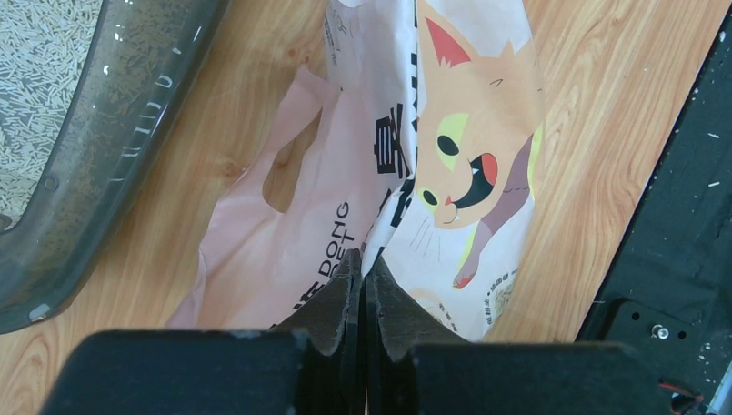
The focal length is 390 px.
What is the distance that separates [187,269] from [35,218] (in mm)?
105

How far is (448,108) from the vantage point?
0.553 ft

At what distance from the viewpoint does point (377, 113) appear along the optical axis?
14.3 cm

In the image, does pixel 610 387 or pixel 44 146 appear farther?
pixel 44 146

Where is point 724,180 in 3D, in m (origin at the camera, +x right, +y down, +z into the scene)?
(0.271, -0.020, 0.293)

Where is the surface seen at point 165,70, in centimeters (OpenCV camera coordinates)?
(-10.3, -7.0, 20.1)

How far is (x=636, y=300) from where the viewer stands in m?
0.30

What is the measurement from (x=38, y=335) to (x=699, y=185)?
0.50 m

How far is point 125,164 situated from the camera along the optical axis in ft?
0.68

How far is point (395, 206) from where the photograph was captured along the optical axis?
0.392 feet

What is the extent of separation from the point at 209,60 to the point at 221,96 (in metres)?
0.03

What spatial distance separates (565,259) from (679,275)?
0.296 ft

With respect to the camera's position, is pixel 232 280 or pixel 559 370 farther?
pixel 232 280

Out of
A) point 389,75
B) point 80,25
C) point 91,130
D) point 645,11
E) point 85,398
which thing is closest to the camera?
point 85,398

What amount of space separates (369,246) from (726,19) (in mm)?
345

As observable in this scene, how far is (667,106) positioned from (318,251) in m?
0.29

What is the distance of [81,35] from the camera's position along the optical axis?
26.3cm

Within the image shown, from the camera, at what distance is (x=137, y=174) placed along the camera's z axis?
0.22 m

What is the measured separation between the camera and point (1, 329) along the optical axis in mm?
215

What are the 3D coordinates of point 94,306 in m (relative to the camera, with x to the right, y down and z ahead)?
(-0.198, 0.072, 0.283)

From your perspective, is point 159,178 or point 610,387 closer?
point 610,387

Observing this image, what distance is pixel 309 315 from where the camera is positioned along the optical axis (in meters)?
0.09

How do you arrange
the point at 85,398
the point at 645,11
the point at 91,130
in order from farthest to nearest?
1. the point at 645,11
2. the point at 91,130
3. the point at 85,398
